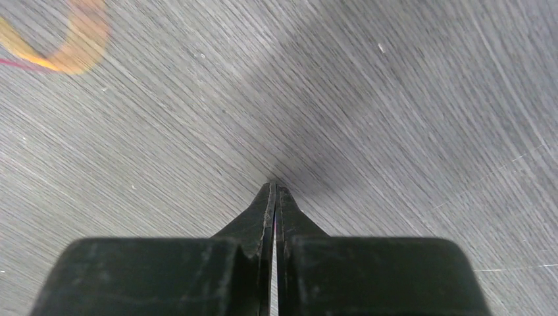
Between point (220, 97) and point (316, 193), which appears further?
point (316, 193)

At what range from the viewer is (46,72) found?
0.127m

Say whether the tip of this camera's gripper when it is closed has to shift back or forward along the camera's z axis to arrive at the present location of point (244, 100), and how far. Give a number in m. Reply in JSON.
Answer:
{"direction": "back", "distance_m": 0.019}

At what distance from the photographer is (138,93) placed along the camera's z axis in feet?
0.426

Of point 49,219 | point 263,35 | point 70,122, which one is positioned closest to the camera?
point 263,35

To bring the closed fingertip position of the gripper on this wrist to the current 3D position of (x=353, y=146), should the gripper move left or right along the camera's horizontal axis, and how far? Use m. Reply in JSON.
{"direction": "right", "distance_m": 0.038}

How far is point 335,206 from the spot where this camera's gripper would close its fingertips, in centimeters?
3.5

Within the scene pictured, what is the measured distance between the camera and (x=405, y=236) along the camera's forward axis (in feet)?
0.559

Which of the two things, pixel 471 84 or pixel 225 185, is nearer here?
pixel 471 84

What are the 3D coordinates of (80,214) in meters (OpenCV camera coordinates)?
(-0.117, 0.033, 0.165)

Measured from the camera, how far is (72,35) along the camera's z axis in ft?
0.391

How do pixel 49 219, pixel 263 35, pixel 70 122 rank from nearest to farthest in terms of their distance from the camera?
1. pixel 263 35
2. pixel 70 122
3. pixel 49 219

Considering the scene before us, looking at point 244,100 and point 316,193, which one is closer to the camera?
point 244,100

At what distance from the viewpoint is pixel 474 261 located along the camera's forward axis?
173 millimetres

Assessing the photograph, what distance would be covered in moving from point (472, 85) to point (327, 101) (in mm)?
64

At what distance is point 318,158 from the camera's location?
0.143 m

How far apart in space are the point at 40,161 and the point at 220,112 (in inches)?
4.05

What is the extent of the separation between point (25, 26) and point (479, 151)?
0.695 feet

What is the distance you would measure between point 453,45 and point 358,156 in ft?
0.203

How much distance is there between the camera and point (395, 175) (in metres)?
0.146

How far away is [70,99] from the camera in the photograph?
13.2 cm

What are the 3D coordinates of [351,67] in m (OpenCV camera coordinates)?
(0.030, -0.039, 0.122)

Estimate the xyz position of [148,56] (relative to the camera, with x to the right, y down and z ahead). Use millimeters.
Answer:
(-57, -44, 122)

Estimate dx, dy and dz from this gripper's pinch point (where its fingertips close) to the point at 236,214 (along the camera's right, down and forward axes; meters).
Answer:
(-0.022, 0.014, 0.012)

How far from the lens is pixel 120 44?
0.394 ft

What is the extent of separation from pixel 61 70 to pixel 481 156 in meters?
0.202

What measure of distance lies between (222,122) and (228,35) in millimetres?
39
